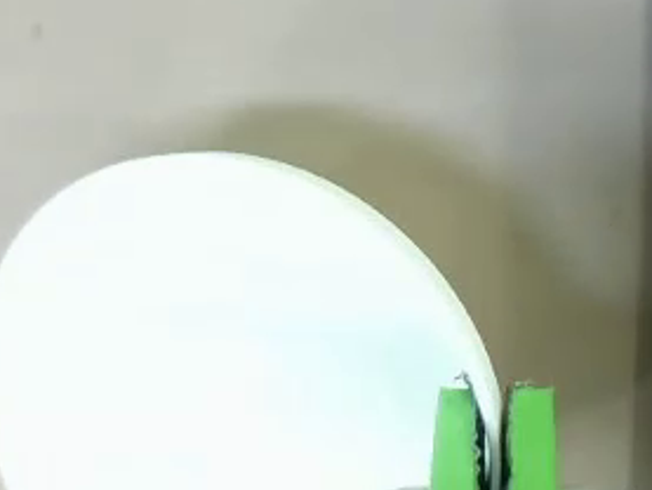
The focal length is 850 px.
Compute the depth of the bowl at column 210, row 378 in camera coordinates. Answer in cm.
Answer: about 18.6 centimetres
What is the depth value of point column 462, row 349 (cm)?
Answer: about 14.7 centimetres
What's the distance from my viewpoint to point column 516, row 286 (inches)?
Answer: about 7.2 inches
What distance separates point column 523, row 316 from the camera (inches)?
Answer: about 7.3 inches
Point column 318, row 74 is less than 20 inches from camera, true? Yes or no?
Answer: yes
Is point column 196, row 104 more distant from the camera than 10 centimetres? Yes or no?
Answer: yes
